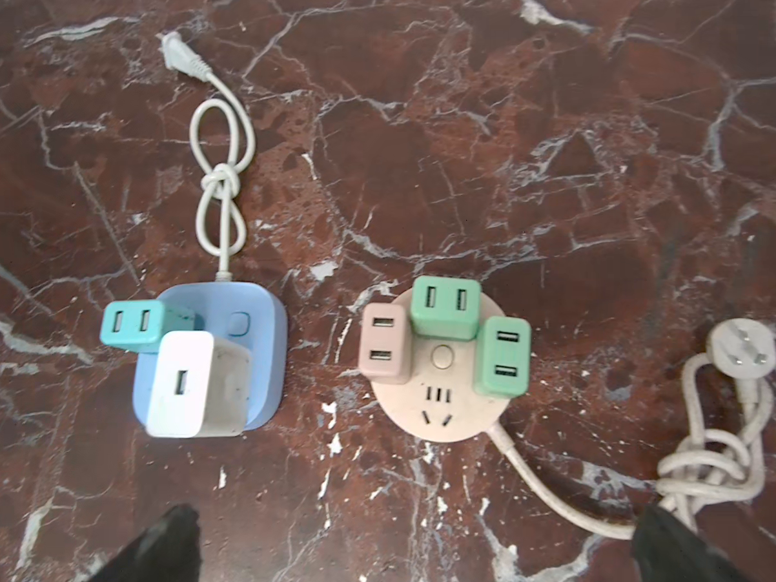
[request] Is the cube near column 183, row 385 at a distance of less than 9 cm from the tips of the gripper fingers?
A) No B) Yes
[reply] A
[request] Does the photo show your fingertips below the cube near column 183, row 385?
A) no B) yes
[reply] B
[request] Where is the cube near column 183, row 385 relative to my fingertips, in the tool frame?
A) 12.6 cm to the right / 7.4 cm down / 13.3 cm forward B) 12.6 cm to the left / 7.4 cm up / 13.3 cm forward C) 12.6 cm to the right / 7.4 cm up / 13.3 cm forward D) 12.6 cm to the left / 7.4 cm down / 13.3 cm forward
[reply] D
